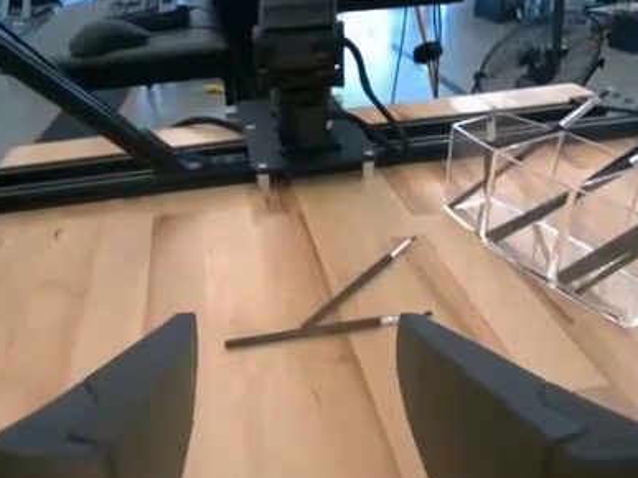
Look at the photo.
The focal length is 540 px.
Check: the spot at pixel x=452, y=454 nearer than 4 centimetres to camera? no
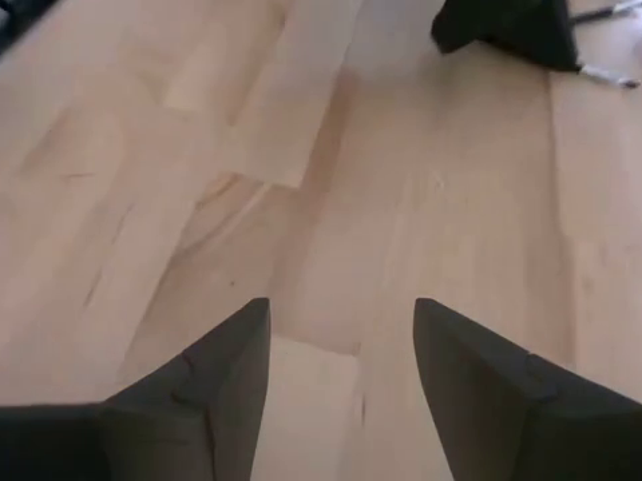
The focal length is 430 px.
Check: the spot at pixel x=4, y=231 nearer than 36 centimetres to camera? yes
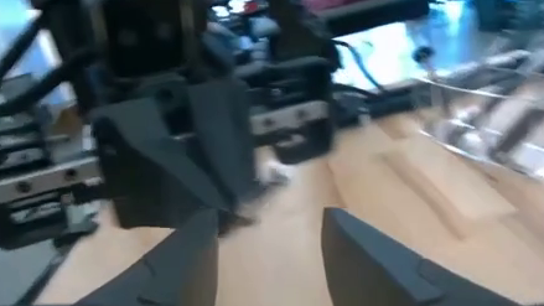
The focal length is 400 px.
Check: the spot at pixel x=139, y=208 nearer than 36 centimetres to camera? yes
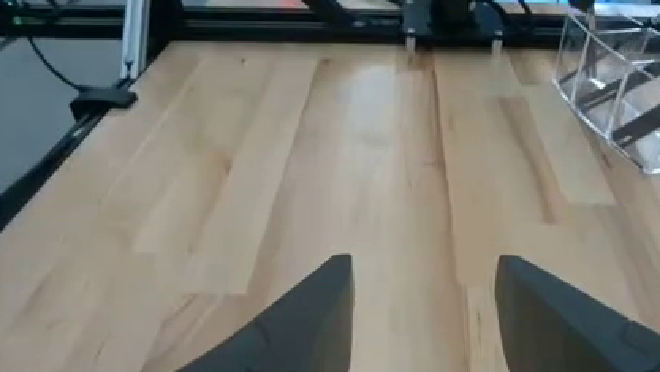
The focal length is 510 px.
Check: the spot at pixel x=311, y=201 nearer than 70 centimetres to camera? yes
